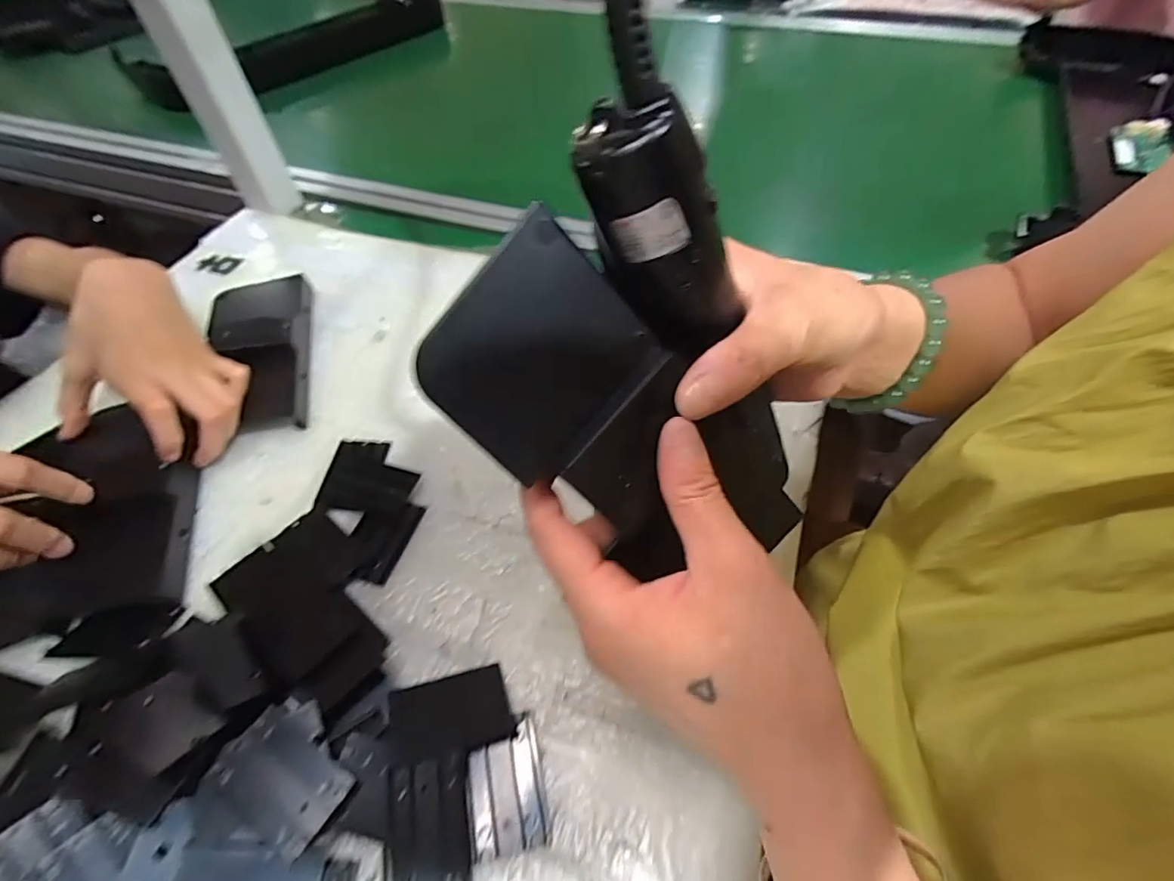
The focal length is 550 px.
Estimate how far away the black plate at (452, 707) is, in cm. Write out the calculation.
Edge pixels: (387, 734), (509, 701)
Physical size ≈ 6.2 cm
Size in the image = √((509 − 387)² + (734 − 701)²) = 126 px
Depth = focal length × physical size ÷ size in the image = 550 × 6.2 ÷ 126 = 27.1 cm
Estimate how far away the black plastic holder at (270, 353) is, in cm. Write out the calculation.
Edge pixels: (259, 283), (259, 429)
Physical size ≈ 11.3 cm
Size in the image = 429 − 283 = 146 px
Depth = focal length × physical size ÷ size in the image = 550 × 11.3 ÷ 146 = 42.6 cm
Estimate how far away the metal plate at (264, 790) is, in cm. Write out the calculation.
Edge pixels: (309, 704), (206, 843)
Physical size ≈ 7.7 cm
Size in the image = √((309 − 206)² + (843 − 704)²) = 173 px
Depth = focal length × physical size ÷ size in the image = 550 × 7.7 ÷ 173 = 24.5 cm
